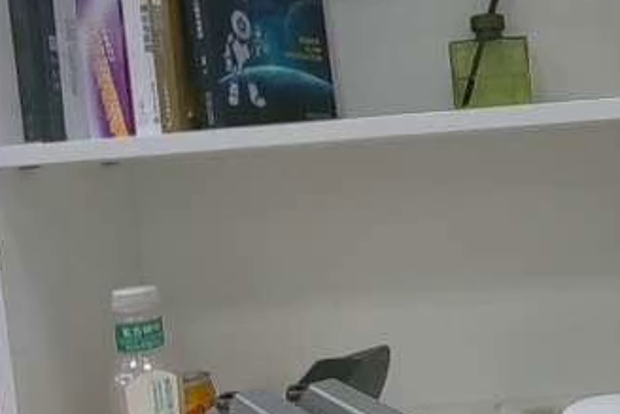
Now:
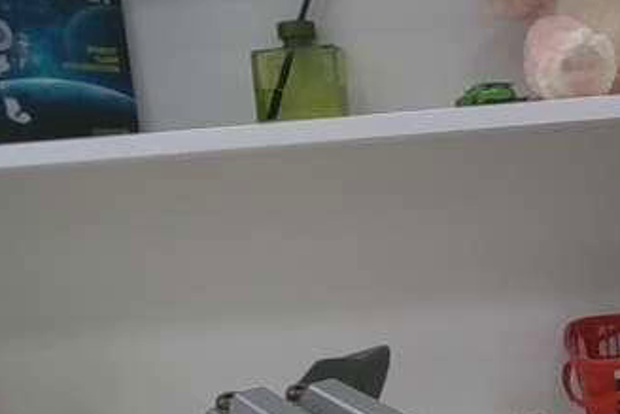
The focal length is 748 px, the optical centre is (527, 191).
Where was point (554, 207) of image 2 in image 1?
out of view
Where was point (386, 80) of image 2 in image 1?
[565, 70]
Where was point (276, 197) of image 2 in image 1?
[462, 178]
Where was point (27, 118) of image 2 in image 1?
[263, 102]
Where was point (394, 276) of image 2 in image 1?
[570, 252]
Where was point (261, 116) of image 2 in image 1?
[457, 102]
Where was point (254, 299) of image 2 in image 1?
[439, 273]
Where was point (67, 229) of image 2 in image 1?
[264, 208]
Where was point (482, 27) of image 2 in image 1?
out of view
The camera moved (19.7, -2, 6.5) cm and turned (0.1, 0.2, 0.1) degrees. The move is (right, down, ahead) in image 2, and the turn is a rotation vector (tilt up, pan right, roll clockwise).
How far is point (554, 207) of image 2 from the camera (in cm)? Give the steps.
Match in image 1: out of view, so can't triangulate
Depth by eye ≈ 82.5 cm
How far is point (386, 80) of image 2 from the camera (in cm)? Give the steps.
Match in image 1: (565, 70)
Lens distortion: small
With the camera's turn undone = (565, 70) rotated by (-0.1, -0.2, -0.1) degrees = (562, 71)
Disparity in x = 562 - 386 = 176 px
Pixels from centre = 562 - 527 = 35 px
Depth = (focal length * move right - pixels from centre * move ahead) / disparity = (748 * 19.7 - 35 * 6.5) / 176 = (14735.6 - 227.5) / 176 = 14508.1 / 176 = 82.4 cm
